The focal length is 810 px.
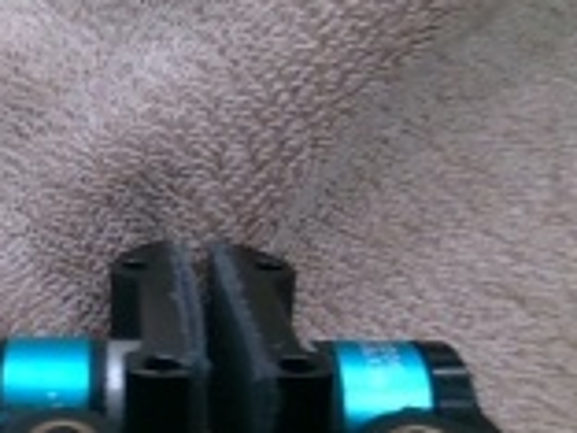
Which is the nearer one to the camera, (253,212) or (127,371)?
(127,371)

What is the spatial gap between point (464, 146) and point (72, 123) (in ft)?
0.228

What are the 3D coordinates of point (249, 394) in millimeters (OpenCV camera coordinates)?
(-4, 17, 79)

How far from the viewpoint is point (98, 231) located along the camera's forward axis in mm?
109

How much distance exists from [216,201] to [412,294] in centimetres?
3.2

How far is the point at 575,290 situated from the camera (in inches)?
5.16

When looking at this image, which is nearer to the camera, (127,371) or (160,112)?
(127,371)

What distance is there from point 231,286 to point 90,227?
0.026 metres

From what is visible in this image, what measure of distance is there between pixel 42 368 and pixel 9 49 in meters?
0.069

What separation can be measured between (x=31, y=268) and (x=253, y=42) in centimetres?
5.0

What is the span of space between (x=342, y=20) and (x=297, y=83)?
0.014 metres

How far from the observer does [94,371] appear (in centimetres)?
7.9

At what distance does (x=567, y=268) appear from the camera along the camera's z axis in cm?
13.4

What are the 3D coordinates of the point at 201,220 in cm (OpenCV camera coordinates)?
(-1.3, 0.1, 11.5)

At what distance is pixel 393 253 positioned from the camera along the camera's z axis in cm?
12.9

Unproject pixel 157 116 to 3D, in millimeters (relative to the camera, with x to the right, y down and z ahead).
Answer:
(-19, -15, 117)

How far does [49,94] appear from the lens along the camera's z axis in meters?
0.122

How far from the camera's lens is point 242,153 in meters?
0.118

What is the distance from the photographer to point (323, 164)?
0.128m

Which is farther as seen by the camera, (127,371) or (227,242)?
(227,242)

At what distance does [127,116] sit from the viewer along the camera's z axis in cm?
11.7
